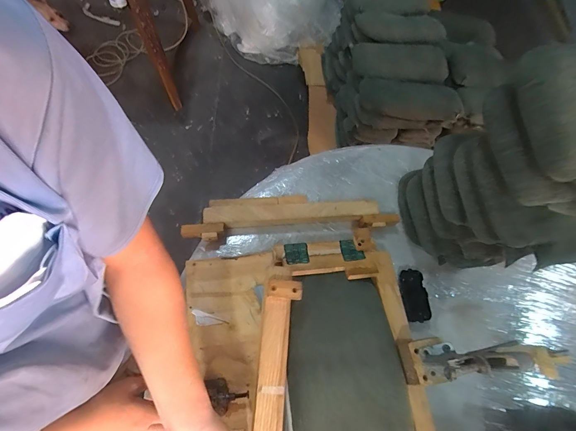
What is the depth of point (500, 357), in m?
0.400
